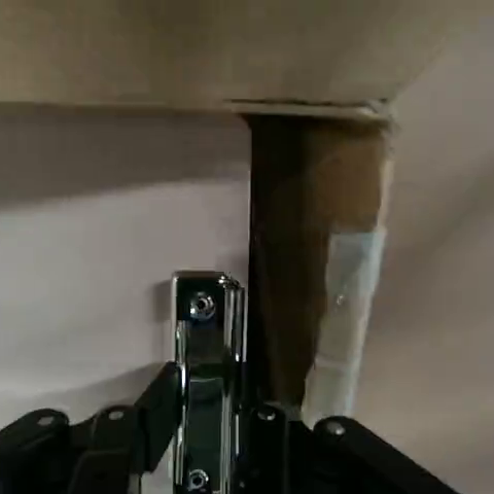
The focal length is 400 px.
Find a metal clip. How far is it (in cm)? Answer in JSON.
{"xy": [207, 297], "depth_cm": 13.7}
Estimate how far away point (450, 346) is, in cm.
42.0
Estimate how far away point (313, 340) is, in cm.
15.5
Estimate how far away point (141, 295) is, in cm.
15.9
